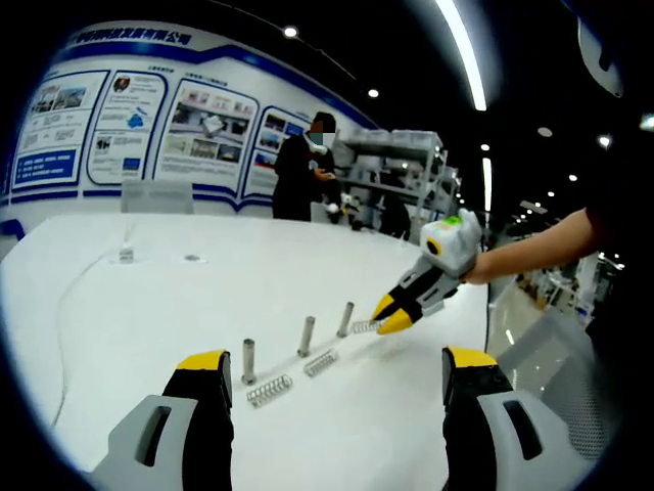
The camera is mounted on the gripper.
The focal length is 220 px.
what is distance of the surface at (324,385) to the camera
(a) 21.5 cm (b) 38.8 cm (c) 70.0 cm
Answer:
a
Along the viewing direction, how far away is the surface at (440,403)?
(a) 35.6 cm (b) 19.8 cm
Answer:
b
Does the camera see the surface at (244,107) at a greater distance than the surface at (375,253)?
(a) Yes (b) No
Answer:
a
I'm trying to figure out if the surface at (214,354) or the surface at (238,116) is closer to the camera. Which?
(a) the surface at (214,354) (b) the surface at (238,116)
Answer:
a
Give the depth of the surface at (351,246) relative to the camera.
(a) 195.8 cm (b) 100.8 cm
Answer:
b
